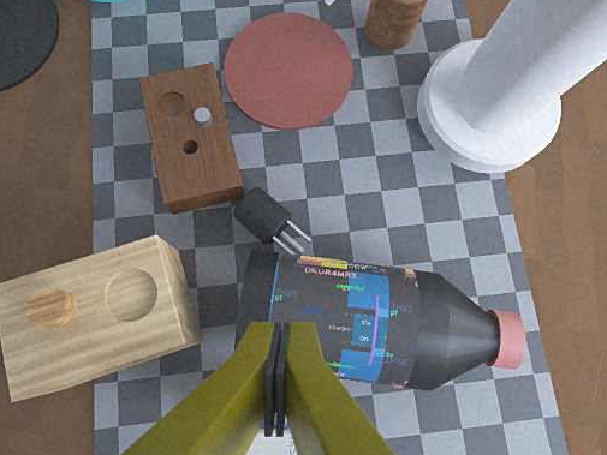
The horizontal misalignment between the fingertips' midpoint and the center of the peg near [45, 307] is 0.11 m.
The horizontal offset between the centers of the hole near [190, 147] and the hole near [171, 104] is 0.03 m.
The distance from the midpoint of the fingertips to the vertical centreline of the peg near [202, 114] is 0.14 m.
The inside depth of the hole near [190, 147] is 0.01 m.
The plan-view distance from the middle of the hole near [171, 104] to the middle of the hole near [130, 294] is 0.12 m.
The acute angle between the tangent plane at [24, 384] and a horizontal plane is 0°.
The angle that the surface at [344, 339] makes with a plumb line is 70°.
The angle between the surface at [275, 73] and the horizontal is 0°.
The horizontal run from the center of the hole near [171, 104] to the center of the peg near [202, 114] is 0.02 m.
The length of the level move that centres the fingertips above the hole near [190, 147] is 0.13 m.
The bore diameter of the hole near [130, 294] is 0.03 m.
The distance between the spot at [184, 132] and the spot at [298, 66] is 0.09 m.
